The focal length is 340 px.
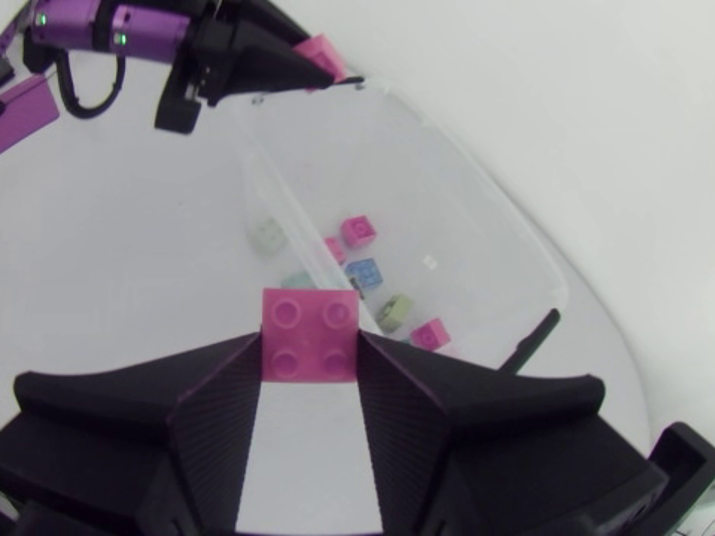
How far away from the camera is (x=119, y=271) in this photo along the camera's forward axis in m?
0.31

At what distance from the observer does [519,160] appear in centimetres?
54.3

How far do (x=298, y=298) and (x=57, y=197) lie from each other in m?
0.44

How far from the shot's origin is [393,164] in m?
0.37

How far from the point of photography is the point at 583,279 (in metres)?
0.56

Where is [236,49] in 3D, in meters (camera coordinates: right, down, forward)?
(-0.063, -0.119, 0.148)

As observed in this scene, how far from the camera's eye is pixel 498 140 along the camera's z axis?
0.55m

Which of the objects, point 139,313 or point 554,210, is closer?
point 139,313

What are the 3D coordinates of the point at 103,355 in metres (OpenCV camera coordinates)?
(-0.250, 0.093, 0.262)

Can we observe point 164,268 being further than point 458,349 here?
No

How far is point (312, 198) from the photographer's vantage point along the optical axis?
1.420ft

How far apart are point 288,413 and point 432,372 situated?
0.914ft

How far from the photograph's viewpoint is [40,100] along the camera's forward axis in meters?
0.36

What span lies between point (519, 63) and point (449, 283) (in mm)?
379

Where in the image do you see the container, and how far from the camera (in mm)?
[449, 164], 316 mm

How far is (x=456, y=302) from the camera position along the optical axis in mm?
418

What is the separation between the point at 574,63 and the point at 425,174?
346 mm

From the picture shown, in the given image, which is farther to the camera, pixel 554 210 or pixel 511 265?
pixel 554 210
